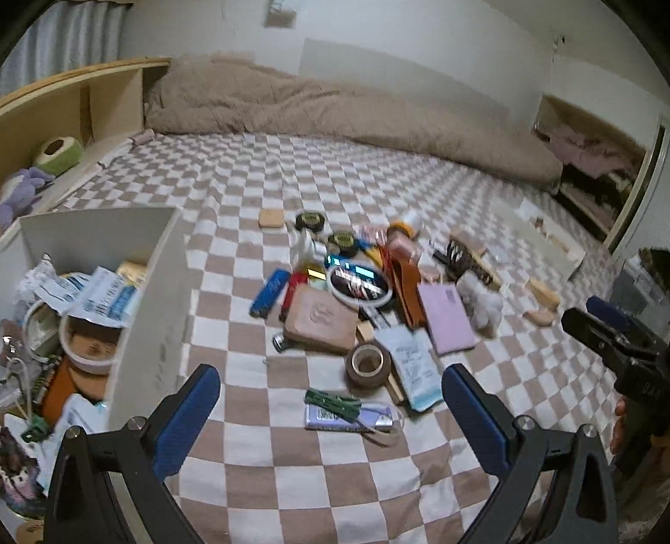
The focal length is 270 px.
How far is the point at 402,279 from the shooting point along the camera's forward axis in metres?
0.32

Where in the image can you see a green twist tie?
(331, 400)

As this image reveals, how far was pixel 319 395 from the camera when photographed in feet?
0.71

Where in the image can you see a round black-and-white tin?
(359,286)

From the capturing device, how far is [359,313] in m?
0.31

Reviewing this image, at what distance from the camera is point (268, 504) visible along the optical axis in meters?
0.14

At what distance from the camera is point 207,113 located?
69.4 centimetres

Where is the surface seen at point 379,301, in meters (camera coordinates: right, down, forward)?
(0.050, 0.033, 0.294)

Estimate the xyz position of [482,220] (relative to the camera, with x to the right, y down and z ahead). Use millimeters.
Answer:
(389, -143, 618)

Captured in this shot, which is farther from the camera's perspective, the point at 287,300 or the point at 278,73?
the point at 278,73

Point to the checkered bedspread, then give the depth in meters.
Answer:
(288, 491), 0.150 meters

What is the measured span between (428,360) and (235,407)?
205mm

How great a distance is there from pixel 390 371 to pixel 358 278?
12.4cm

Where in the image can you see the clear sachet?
(411, 366)

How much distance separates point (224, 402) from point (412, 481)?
0.18m

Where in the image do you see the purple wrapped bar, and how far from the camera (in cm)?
[322, 419], 20.0 cm

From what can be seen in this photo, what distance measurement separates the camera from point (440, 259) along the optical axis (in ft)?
1.41

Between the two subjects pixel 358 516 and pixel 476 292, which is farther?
pixel 476 292

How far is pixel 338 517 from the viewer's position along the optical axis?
0.448 ft

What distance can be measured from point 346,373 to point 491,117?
1576 millimetres

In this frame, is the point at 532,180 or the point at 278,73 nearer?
the point at 278,73

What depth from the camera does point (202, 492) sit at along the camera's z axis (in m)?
0.13
